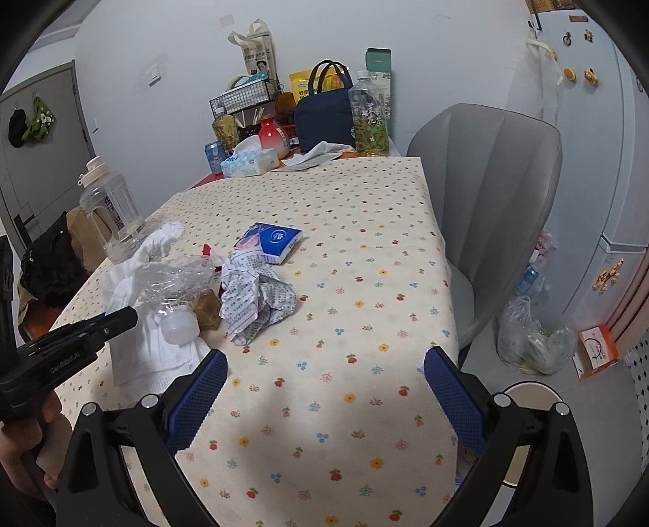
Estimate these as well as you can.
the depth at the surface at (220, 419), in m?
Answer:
0.154
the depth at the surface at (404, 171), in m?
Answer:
0.466
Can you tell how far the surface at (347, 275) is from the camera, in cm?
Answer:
25.2
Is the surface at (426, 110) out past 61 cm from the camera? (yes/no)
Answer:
Yes.
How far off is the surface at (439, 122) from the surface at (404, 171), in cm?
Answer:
29.7
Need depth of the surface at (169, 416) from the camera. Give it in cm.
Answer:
6.0
